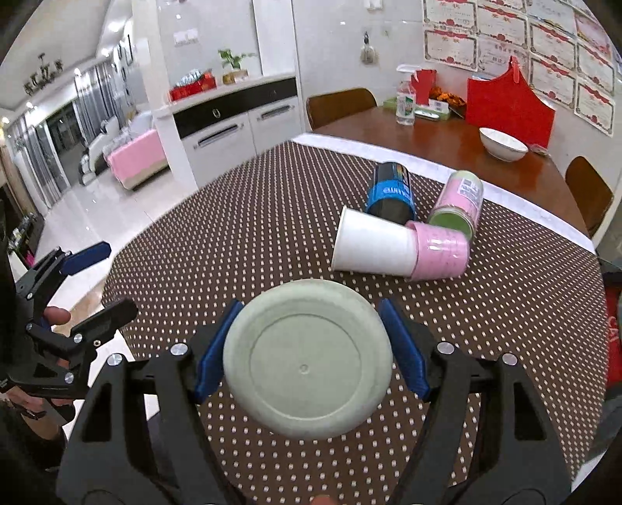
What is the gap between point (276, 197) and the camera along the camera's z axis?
15.85 inches

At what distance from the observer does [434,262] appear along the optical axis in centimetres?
22.1

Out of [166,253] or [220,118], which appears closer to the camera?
[166,253]

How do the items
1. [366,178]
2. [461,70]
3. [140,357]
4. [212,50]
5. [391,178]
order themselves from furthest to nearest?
[212,50] → [461,70] → [366,178] → [391,178] → [140,357]

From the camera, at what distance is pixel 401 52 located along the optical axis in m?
0.87

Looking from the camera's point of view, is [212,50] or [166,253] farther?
[212,50]

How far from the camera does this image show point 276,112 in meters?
1.33

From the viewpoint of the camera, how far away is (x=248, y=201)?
404mm

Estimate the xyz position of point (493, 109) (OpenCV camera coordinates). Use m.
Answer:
(0.738, -0.535, 0.650)

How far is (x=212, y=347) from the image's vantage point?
2.94 inches

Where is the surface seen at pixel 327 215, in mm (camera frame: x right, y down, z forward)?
(23, -37, 355)

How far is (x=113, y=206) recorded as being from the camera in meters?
2.03

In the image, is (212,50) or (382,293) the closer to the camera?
(382,293)

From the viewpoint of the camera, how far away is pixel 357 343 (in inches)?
2.61

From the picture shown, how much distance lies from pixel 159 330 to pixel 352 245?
0.800 ft

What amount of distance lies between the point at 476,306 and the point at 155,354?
368mm

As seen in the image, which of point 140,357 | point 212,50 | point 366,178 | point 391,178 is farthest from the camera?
point 212,50

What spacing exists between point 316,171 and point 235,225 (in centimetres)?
20.3

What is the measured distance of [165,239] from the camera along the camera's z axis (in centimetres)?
35.0

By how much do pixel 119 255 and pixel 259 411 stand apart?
0.43 metres

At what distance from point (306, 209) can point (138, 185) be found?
2.89m

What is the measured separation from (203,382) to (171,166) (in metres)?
1.63

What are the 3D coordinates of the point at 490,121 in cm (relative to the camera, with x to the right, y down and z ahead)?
(74.0, -49.4, 69.4)
